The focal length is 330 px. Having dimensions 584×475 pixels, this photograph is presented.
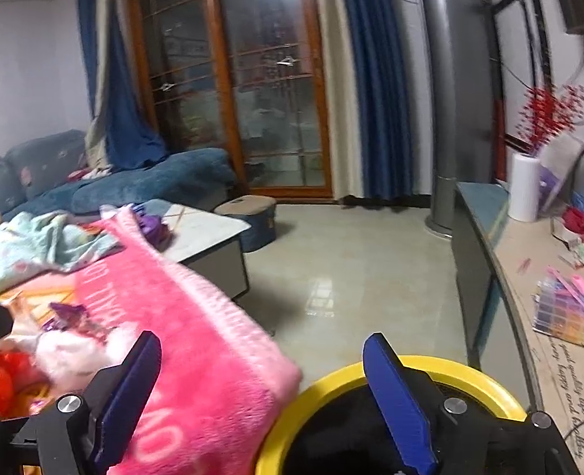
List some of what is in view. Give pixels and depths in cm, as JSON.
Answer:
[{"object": "paper roll", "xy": [524, 186], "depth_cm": 79.3}, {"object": "coffee table", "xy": [211, 235], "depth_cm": 100.6}, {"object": "yellow-rimmed bin", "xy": [280, 438], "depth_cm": 27.4}, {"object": "tower air conditioner", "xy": [452, 90], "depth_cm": 143.9}, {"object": "blue sofa", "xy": [157, 181], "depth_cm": 180.5}, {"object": "low TV cabinet", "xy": [532, 288], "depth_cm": 54.1}]

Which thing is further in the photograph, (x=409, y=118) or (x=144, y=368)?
(x=409, y=118)

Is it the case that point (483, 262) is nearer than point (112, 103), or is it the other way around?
point (483, 262)

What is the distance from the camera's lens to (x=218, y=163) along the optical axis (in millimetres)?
2363

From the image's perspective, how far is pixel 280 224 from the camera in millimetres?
2151

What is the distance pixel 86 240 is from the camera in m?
0.585

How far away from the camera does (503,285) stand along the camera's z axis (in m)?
0.586

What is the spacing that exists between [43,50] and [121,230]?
3.379 m

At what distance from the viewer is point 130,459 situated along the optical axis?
0.653ft

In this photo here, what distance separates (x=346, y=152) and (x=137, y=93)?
6.248 feet

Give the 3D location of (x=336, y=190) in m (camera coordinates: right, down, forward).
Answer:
(0.307, -0.316, 2.210)

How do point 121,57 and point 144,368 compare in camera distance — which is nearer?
point 144,368

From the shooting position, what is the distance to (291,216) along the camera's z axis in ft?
7.444

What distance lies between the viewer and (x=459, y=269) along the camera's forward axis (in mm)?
1119

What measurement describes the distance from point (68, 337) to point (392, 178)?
2.017m

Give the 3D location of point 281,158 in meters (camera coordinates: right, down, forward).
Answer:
(-0.077, -0.644, 2.622)

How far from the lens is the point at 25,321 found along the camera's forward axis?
10.35 inches

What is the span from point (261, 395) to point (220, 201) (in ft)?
7.467
